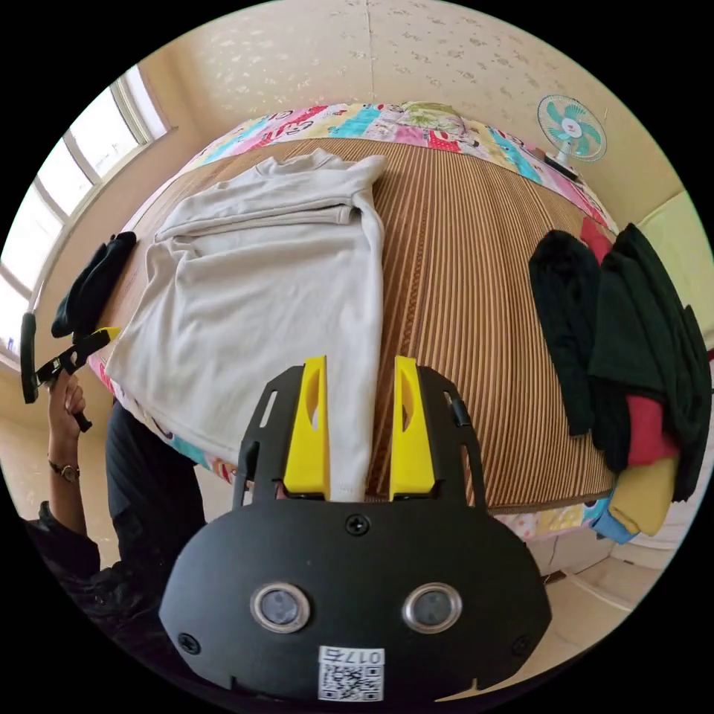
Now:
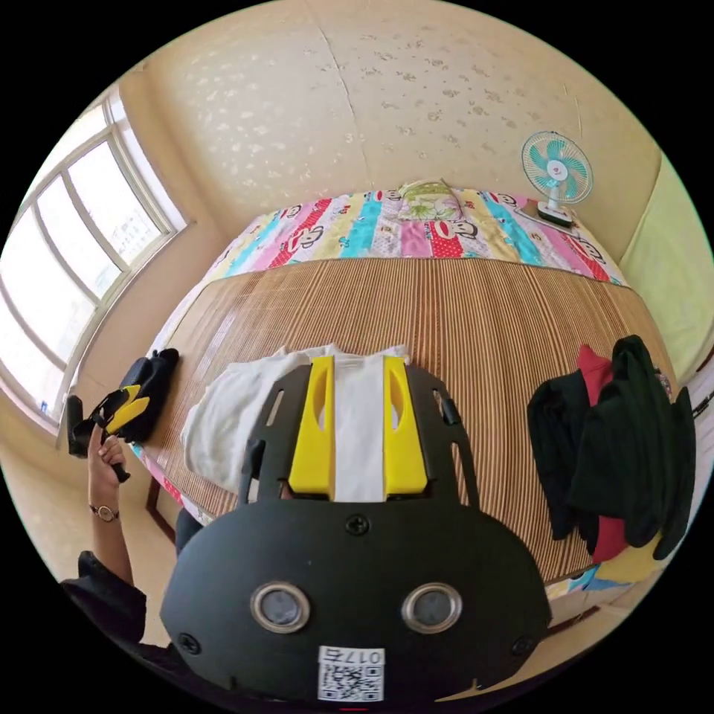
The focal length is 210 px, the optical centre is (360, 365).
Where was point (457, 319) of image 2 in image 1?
[448, 187]
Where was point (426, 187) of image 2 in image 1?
[432, 105]
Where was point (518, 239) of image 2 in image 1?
[519, 162]
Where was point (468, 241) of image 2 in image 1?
[467, 147]
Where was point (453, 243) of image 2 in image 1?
[451, 144]
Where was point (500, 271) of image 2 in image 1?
[499, 174]
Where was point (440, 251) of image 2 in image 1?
[437, 145]
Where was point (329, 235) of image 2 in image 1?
[318, 126]
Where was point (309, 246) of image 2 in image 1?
[295, 133]
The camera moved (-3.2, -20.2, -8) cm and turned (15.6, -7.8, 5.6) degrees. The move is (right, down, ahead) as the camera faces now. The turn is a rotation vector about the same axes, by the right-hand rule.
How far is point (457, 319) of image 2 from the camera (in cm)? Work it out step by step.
In image 1: (448, 187)
Lens distortion: too large to triangulate
Depth by eye ≈ 50.1 cm
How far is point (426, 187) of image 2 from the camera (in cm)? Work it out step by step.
In image 1: (432, 105)
Lens distortion: too large to triangulate
Depth by eye ≈ 85.7 cm
